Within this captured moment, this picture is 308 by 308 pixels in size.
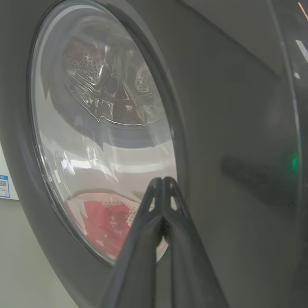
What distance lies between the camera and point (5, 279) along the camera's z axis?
1.771ft

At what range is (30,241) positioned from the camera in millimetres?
627

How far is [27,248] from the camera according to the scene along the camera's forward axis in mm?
612

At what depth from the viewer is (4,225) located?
2.069ft

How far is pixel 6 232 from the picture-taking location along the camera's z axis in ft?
2.041

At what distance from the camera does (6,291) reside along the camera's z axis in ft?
1.713
